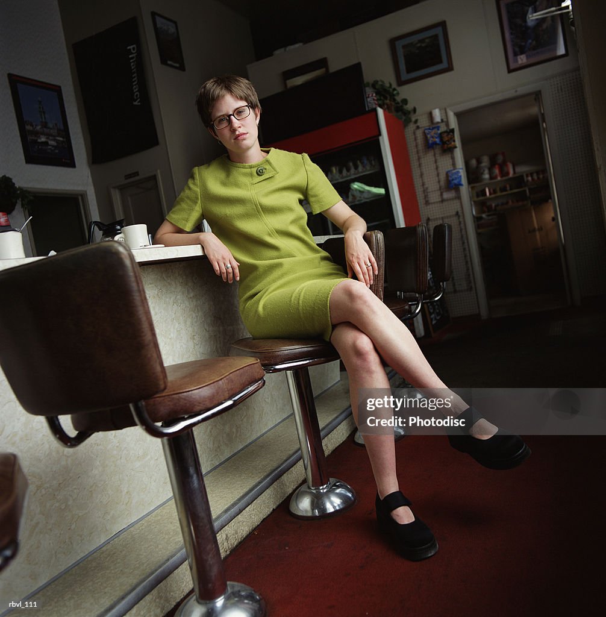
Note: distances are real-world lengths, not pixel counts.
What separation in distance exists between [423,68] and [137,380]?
5.41 m

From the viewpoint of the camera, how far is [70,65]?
5.41 metres

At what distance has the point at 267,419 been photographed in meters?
2.35

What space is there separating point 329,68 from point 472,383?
13.9 ft

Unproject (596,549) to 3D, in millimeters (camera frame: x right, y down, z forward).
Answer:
(697, 571, 1249)

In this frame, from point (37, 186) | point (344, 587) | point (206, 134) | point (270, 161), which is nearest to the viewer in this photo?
point (344, 587)

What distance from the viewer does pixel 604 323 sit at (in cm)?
396

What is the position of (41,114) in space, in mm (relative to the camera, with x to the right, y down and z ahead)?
(-2473, -1834, 4984)

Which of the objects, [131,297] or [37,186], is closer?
[131,297]

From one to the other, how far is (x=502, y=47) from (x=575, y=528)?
5054 mm

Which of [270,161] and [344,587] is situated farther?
[270,161]

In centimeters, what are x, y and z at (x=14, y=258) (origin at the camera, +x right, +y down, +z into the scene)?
(-70, -12, 129)

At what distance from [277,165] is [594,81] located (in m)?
1.21

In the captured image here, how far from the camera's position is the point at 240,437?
6.99 ft

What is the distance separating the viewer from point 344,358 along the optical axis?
56.6 inches

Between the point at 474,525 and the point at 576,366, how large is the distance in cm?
179

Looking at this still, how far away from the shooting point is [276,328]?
1.56 metres

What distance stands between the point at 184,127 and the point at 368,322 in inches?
181

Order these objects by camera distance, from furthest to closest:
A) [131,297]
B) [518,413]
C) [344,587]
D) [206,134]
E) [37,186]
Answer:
[206,134], [37,186], [518,413], [344,587], [131,297]

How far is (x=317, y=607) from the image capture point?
1236mm

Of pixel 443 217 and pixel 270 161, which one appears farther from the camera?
pixel 443 217

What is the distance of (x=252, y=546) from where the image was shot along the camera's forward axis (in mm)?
1586

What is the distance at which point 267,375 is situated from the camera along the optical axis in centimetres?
241
